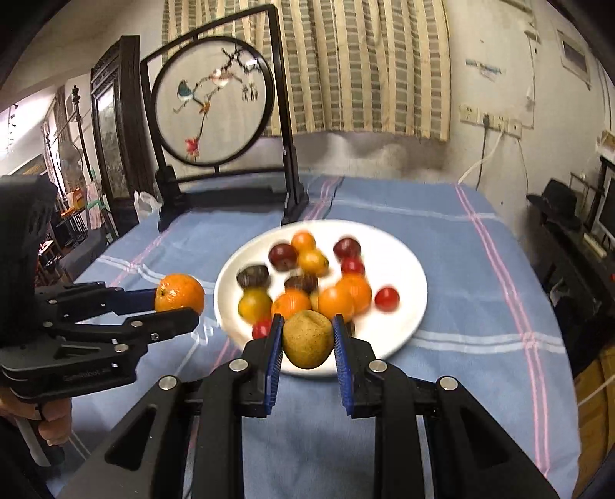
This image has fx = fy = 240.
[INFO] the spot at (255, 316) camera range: 0.244 meters
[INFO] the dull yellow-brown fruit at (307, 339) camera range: 0.100 meters
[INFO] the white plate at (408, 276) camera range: 0.278 meters
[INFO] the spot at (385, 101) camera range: 0.776 meters
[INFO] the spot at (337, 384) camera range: 0.201 meters
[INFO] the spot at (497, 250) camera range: 0.311 meters
